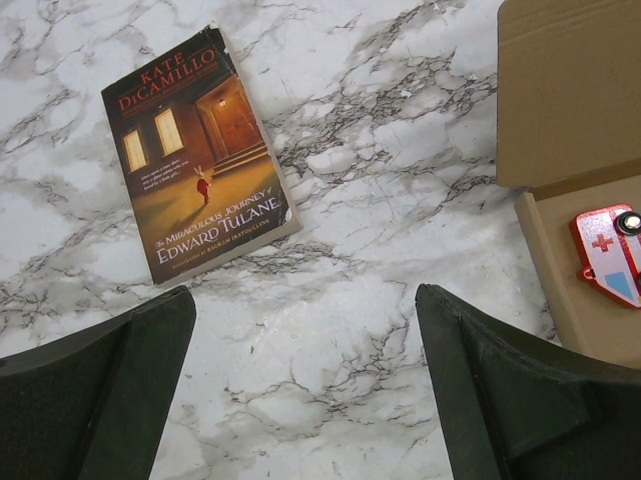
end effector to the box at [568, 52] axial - 5.1 inches
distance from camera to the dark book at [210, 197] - 12.4 inches
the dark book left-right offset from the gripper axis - left: 3.2 inches
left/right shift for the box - right: 5.5 inches
